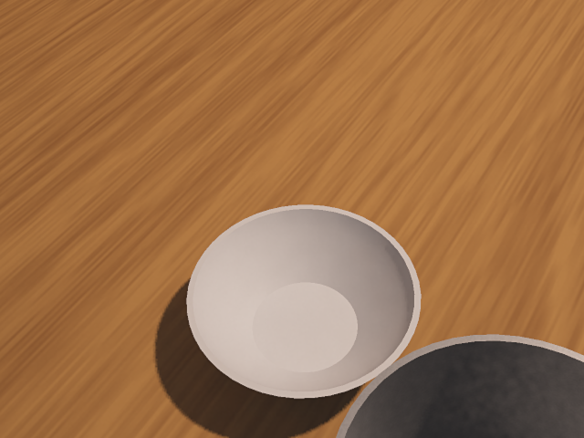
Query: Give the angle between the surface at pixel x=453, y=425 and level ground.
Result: 85°
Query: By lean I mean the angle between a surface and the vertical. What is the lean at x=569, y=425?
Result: 5°
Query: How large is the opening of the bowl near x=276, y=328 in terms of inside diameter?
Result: 3.8 in
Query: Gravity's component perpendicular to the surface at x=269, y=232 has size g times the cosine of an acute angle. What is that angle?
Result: 53°
